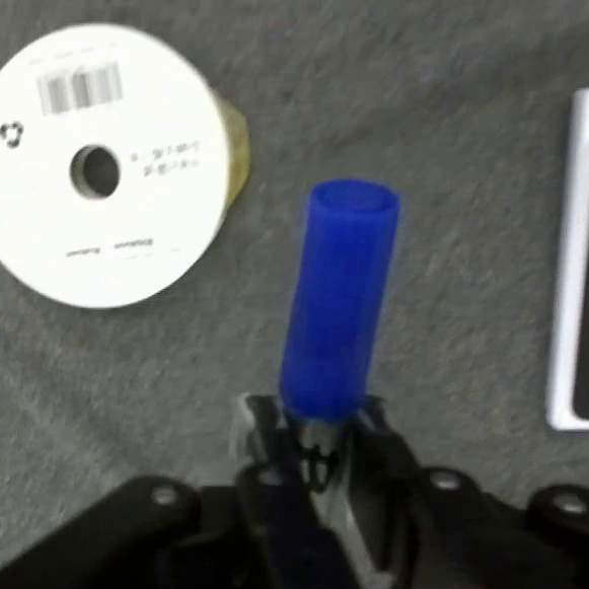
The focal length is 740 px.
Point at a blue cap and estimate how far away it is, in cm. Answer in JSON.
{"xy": [351, 229], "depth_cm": 13.9}
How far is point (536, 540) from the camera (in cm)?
10.5
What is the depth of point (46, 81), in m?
0.270
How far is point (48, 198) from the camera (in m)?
0.282
